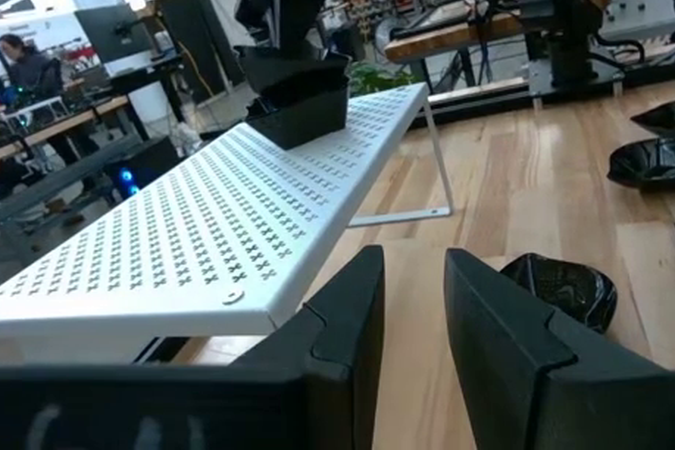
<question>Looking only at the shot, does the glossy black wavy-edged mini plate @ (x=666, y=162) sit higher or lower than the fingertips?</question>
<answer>Higher.</answer>
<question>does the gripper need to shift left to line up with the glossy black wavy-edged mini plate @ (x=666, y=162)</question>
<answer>No.</answer>
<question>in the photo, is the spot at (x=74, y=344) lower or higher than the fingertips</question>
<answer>Lower.</answer>
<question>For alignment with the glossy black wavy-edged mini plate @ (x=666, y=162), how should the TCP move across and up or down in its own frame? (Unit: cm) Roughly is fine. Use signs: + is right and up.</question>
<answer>25, -7</answer>
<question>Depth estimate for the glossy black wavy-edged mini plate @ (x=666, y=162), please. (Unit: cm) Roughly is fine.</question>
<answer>42</answer>
